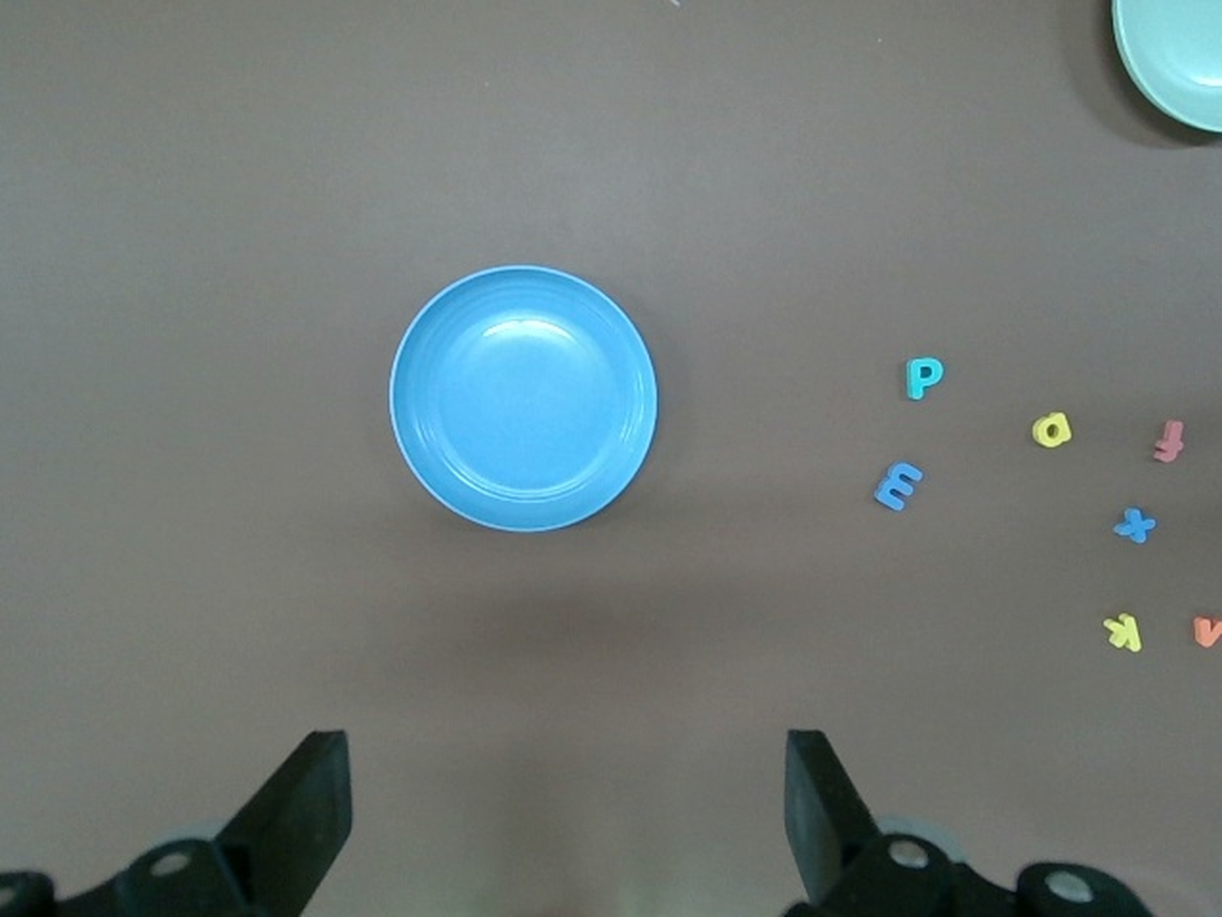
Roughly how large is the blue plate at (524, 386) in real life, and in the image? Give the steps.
True size ≈ 19.7 cm
Opposite edges: (390, 398), (655, 398)
Apparent size = 655 − 390 = 265 px
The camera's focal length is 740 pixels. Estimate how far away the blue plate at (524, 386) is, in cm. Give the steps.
Depth = focal length × true size / apparent size = 740 × 19.7 / 265 = 55.0 cm
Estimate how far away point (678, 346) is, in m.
0.570
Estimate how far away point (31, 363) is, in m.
0.558
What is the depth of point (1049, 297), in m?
0.571
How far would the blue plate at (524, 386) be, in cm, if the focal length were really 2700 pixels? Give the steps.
Depth = focal length × true size / apparent size = 2700 × 19.7 / 265 = 200.7 cm
